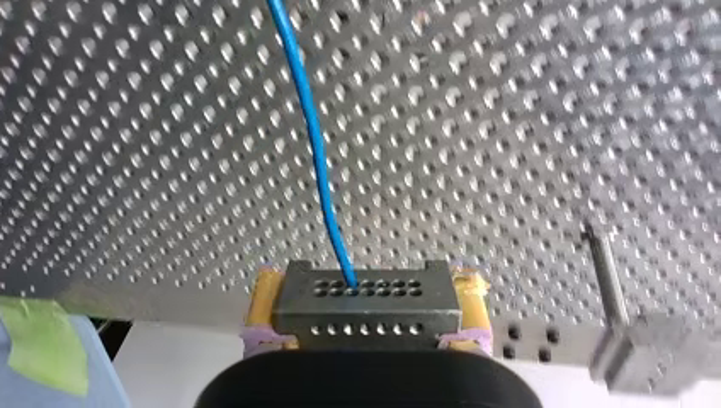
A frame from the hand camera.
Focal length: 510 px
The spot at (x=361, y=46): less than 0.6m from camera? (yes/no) yes
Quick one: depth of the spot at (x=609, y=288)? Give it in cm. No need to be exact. 30cm
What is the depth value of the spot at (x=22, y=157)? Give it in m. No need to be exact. 0.34m
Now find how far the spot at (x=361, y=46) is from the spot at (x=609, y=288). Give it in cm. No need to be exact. 20cm
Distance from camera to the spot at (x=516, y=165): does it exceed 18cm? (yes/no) yes
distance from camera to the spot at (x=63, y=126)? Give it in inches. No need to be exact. 13in
